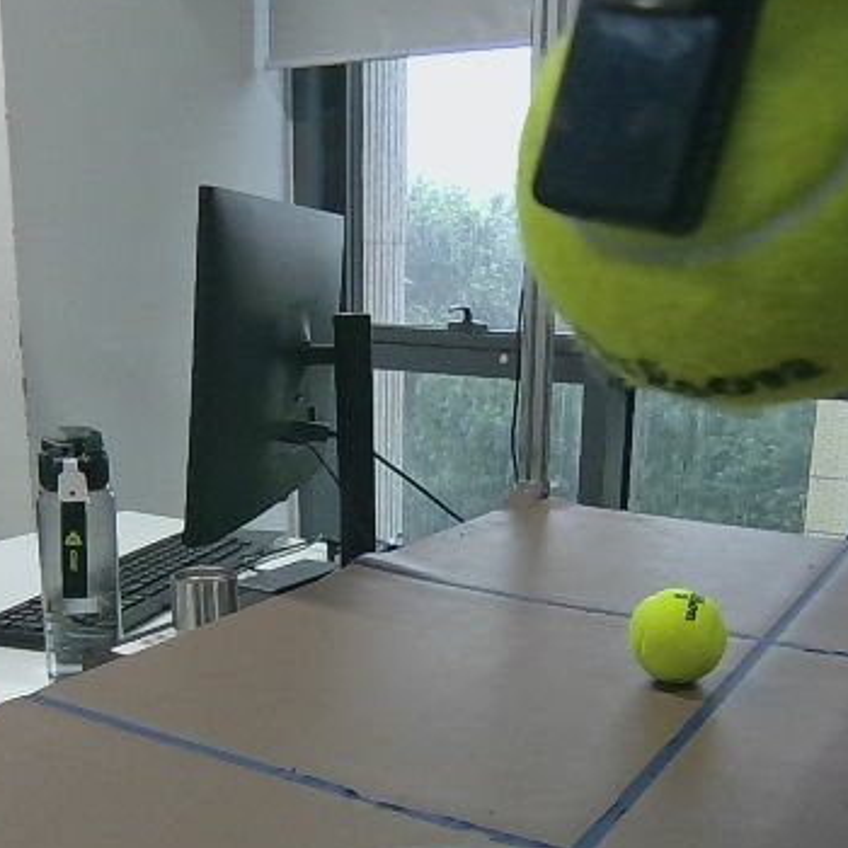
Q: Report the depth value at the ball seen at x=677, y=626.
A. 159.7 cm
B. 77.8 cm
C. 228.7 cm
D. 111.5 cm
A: B. 77.8 cm
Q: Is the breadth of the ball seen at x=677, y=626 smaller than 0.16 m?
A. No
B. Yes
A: B. Yes
